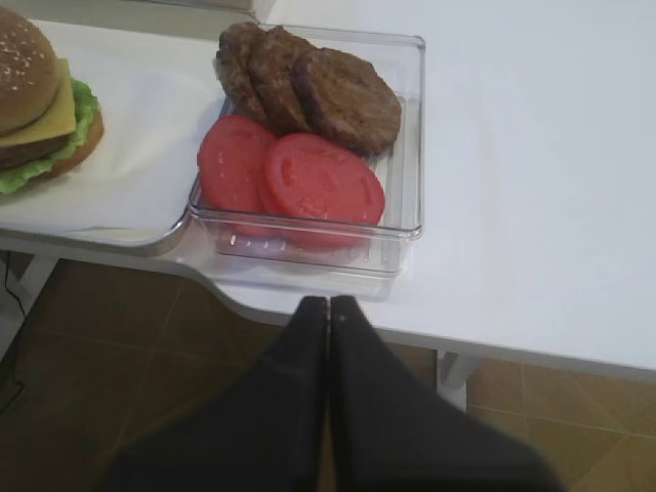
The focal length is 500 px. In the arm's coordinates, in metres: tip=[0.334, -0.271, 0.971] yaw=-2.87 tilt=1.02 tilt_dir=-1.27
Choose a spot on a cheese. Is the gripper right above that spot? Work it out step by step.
Cheese: at (57, 120)
Spot straight below the gripper: (338, 490)
Offset right in the picture ~ -0.181 m
Offset up in the picture ~ 0.209 m
Picture right, in the arm's axes = (cos(yaw), sin(yaw)) = (cos(-2.87), sin(-2.87)) = (-0.963, -0.268)
Picture up, in the arm's axes = (-sin(yaw), cos(yaw)) = (0.268, -0.963)
Move = offset right * picture right + offset up * picture up = -0.181 * (-0.963, -0.268) + 0.209 * (0.268, -0.963) = (0.230, -0.153) m
Goal = tip + move = (0.334, -0.271) + (0.230, -0.153) = (0.564, -0.424) m
Distance to move = sqrt(0.230**2 + (-0.153)**2) = 0.276 m
Lined up (within 0.02 m)? 0.276 >= 0.02, so no
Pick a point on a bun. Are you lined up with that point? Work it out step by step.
Bun: at (28, 62)
Spot straight below the gripper: (338, 490)
Offset right in the picture ~ -0.193 m
Offset up in the picture ~ 0.229 m
Picture right, in the arm's axes = (cos(yaw), sin(yaw)) = (cos(-2.87), sin(-2.87)) = (-0.963, -0.268)
Picture up, in the arm's axes = (-sin(yaw), cos(yaw)) = (0.268, -0.963)
Move = offset right * picture right + offset up * picture up = -0.193 * (-0.963, -0.268) + 0.229 * (0.268, -0.963) = (0.247, -0.169) m
Goal = tip + move = (0.334, -0.271) + (0.247, -0.169) = (0.581, -0.440) m
Distance to move = sqrt(0.247**2 + (-0.169)**2) = 0.299 m
Lined up (within 0.02 m)? 0.299 >= 0.02, so no
